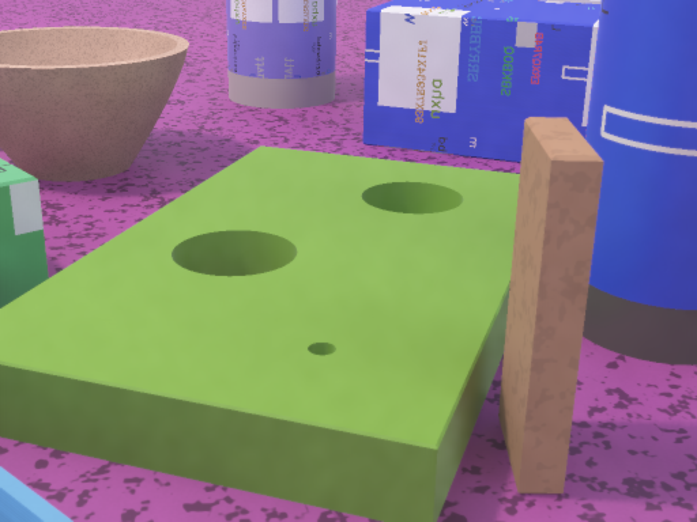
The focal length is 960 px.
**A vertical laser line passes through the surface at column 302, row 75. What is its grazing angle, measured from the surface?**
1 degree

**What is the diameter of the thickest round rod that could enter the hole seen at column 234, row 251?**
3.3 cm

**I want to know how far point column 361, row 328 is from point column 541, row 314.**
5.1 cm

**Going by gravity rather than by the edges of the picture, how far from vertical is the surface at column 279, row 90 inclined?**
0 degrees

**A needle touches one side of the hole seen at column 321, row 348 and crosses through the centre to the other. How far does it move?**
0.6 cm

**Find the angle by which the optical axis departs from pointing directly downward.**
68 degrees

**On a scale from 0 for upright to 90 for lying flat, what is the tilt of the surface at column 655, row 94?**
0 degrees

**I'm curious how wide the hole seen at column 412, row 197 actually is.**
3.1 cm

